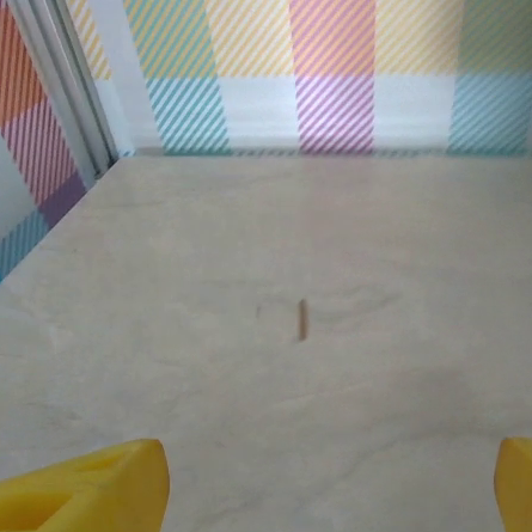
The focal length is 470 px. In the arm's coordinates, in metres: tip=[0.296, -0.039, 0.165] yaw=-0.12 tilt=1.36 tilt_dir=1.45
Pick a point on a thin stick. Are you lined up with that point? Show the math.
Thin stick: at (301, 318)
Spot straight below the gripper: below the picture
Offset right in the picture ≈ -0.020 m
Offset up in the picture ≈ 0.201 m
Picture right, in the arm's axes = (cos(yaw), sin(yaw)) = (cos(-0.12), sin(-0.12)) = (0.993, -0.120)
Picture up, in the arm's axes = (-sin(yaw), cos(yaw)) = (0.120, 0.993)
Move = offset right · picture right + offset up · picture up = -0.020 · (0.993, -0.120) + 0.201 · (0.120, 0.993) = (0.004, 0.202) m
Goal = tip + move = (0.296, -0.039) + (0.004, 0.202) = (0.300, 0.163) m
Length of the move = √(0.004² + 0.202²) = 0.202 m
Lined up (within 0.02 m)? 0.202 ≥ 0.02, so no
